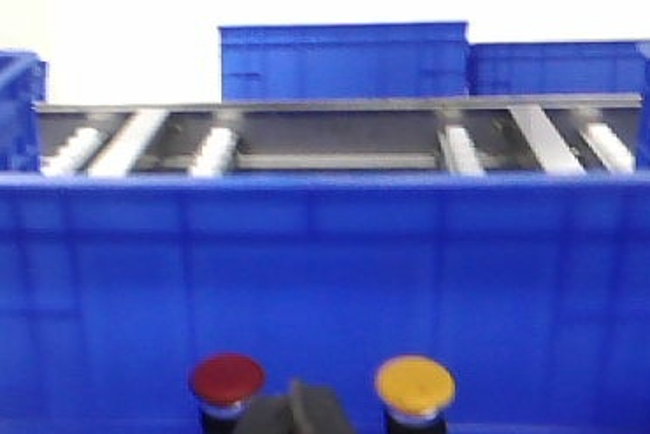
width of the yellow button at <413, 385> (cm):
3.8
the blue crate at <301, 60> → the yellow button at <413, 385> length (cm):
115.8
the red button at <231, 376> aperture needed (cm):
3.7
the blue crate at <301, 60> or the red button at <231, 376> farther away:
blue crate
